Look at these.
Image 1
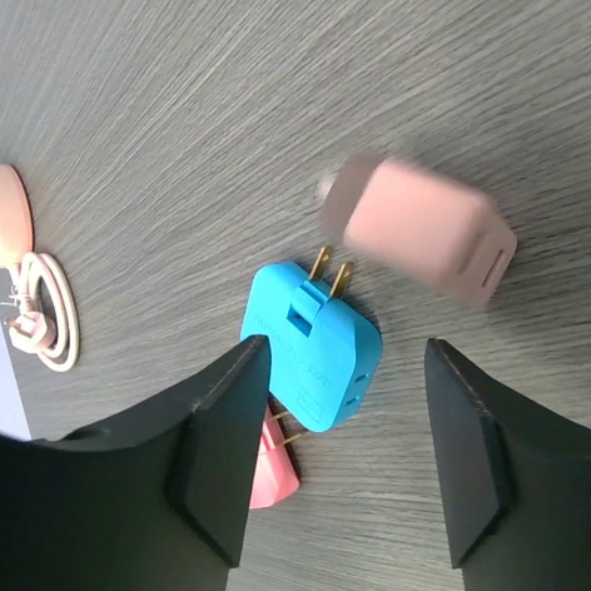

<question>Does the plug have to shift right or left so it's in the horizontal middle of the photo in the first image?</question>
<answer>Right.</answer>
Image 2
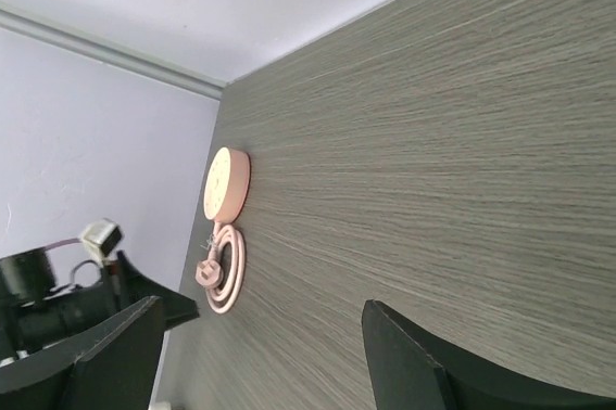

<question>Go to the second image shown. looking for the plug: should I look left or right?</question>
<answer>Left.</answer>
